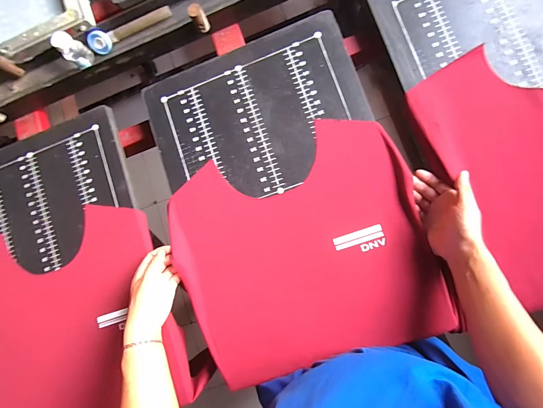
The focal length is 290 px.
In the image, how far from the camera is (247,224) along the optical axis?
545 millimetres

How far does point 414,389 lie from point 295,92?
481 mm

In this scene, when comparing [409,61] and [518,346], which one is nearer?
[518,346]

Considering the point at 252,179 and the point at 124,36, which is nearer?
the point at 252,179

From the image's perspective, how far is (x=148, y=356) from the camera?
432 millimetres

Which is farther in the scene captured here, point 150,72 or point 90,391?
point 150,72

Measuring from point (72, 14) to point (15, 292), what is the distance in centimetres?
57.5

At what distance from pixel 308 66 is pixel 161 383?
1.885 feet

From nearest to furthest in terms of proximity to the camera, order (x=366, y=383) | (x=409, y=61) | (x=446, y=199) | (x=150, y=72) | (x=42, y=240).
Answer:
(x=366, y=383)
(x=446, y=199)
(x=409, y=61)
(x=42, y=240)
(x=150, y=72)

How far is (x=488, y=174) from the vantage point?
470 millimetres

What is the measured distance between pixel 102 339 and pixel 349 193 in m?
0.67

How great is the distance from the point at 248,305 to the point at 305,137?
0.33 m

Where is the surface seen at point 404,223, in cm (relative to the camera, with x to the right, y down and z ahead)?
(22.4, 3.3, 49.5)

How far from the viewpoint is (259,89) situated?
1.828 feet

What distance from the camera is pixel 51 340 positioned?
2.043ft

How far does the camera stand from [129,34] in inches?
23.98

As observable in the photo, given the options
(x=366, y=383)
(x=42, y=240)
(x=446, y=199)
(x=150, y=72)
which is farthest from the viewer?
(x=150, y=72)

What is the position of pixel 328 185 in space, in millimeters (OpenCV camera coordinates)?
(102, -34, 526)

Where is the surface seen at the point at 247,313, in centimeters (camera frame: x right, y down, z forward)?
(-4.5, 20.1, 54.1)

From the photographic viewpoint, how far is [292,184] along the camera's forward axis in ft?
1.76

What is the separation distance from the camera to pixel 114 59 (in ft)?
1.96

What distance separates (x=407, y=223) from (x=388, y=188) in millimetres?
66

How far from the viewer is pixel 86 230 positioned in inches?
23.54
